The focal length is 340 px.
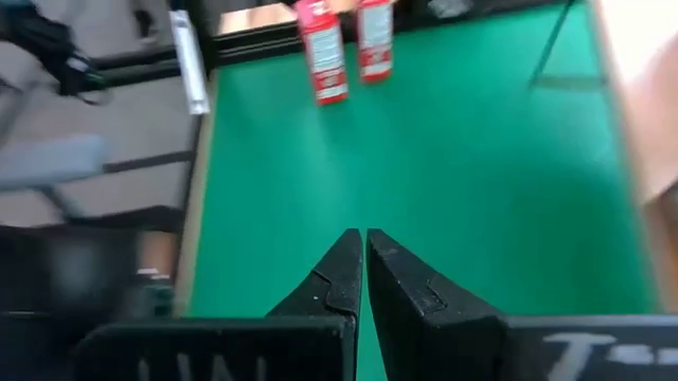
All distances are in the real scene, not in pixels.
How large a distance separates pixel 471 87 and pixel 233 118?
34.7 centimetres

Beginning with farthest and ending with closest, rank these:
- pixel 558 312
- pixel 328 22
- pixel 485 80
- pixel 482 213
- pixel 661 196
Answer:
pixel 485 80, pixel 328 22, pixel 482 213, pixel 558 312, pixel 661 196

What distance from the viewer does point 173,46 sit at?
60.8cm

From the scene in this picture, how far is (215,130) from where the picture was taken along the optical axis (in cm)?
50.1

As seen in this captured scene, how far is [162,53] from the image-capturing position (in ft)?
1.981

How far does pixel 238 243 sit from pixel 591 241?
0.368m

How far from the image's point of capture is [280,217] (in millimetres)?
402

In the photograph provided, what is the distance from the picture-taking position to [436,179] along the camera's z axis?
0.404 metres

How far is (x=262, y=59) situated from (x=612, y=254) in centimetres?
55.1

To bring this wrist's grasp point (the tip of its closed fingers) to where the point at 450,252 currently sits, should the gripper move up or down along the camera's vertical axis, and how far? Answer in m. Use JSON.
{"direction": "down", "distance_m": 0.047}

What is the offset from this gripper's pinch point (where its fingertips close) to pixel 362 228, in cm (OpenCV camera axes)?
(1.9, 2.5, 27.1)

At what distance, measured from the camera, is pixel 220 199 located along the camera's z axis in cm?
42.8

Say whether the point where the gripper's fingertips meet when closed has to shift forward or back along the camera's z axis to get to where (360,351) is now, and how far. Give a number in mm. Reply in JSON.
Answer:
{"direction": "forward", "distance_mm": 200}

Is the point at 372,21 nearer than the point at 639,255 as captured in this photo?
No

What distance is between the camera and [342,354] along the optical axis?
1.41 inches

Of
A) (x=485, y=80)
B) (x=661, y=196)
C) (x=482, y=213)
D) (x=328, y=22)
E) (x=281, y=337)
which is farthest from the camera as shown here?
(x=485, y=80)

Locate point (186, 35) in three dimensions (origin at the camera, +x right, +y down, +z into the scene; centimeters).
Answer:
(-22.5, -23.0, 51.4)

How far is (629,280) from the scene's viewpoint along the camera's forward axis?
315 mm

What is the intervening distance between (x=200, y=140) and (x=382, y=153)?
0.856ft

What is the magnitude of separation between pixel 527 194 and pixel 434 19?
0.351m

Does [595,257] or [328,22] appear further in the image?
[328,22]

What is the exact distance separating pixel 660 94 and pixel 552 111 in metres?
0.202

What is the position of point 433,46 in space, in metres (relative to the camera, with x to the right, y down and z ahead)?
(0.156, -0.227, 0.547)

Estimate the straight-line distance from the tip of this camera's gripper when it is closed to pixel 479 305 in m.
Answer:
0.050

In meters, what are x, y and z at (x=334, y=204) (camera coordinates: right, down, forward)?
(-0.002, 0.019, 0.402)

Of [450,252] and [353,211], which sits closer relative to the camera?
[450,252]

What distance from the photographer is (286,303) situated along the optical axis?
6.2 centimetres
